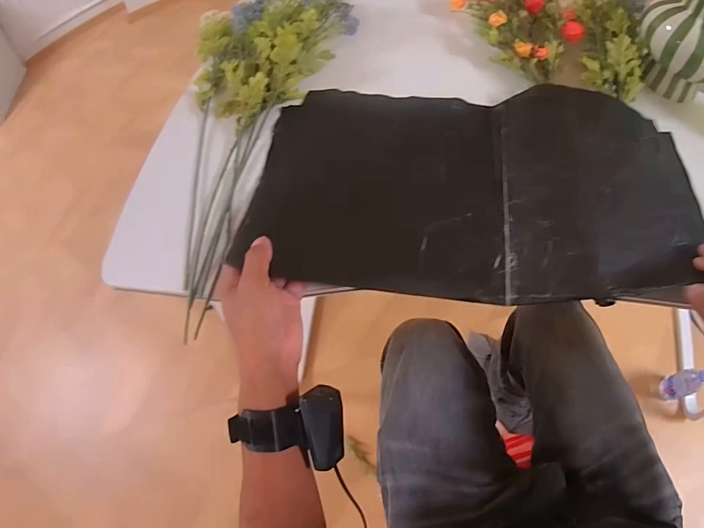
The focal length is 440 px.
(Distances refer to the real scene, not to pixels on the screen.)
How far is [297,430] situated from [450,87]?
43.0 centimetres

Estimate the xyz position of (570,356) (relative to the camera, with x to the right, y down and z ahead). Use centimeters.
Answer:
(24.9, 10.5, 45.7)

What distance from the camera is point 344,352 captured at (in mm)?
1145

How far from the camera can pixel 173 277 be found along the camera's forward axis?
453 mm

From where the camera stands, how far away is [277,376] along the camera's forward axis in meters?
0.352

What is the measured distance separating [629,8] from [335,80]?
431mm

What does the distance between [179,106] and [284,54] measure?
16.9 centimetres

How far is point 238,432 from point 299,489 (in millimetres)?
72

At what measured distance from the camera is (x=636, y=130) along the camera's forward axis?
44.1 centimetres

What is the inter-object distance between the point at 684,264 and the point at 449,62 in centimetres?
39.1

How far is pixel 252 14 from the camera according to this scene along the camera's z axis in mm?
582

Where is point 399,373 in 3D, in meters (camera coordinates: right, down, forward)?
(0.056, 0.132, 0.523)

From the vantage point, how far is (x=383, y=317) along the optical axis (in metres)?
1.189

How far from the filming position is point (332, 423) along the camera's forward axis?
34.2 cm

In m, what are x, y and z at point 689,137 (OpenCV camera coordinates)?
(0.442, -0.192, 0.456)

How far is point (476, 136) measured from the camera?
1.569 feet

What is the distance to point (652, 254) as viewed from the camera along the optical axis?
36.1 cm
